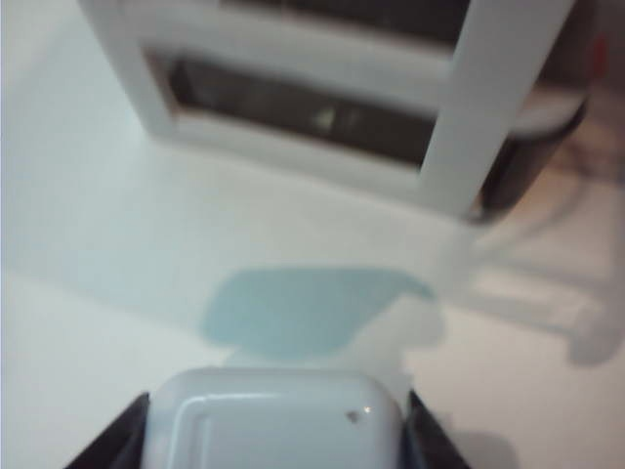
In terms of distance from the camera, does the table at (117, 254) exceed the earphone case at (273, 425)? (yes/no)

yes

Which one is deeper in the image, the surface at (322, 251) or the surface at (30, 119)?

surface at (30, 119)

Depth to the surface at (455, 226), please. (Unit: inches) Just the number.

6.5

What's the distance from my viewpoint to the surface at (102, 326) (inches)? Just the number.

5.9

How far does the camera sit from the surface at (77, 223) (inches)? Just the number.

6.6

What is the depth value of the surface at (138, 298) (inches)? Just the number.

6.1

